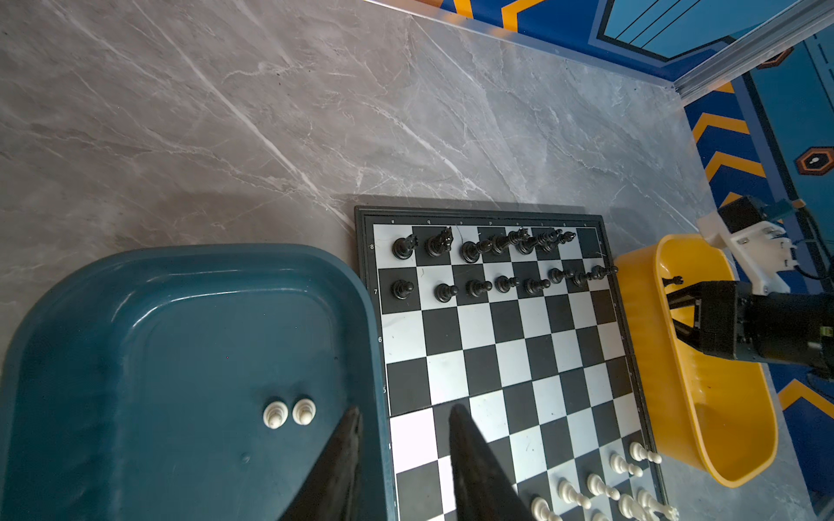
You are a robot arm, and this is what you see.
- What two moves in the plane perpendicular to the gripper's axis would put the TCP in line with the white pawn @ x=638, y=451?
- right 24 cm and down 22 cm
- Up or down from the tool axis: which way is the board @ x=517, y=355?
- down
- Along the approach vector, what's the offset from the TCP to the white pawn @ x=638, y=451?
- 12 cm
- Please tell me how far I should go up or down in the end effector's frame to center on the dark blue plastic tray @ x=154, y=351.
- down 5 cm
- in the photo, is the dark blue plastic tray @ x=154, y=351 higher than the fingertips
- yes
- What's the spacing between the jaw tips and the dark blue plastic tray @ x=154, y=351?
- 19 cm
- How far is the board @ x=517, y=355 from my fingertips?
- 21 cm
